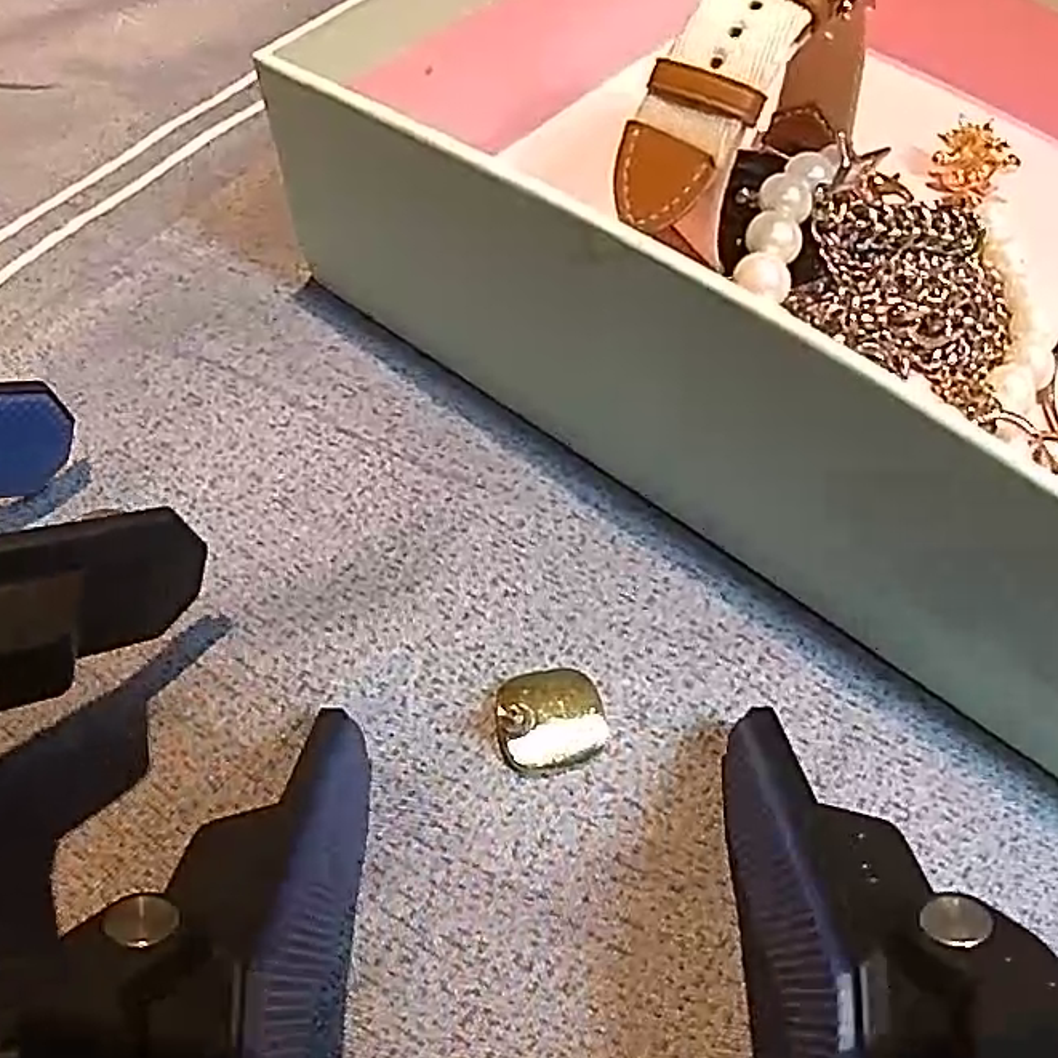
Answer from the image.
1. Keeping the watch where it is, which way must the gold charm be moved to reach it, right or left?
Right
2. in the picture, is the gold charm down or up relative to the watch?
Down
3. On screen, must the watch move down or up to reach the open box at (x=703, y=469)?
Down
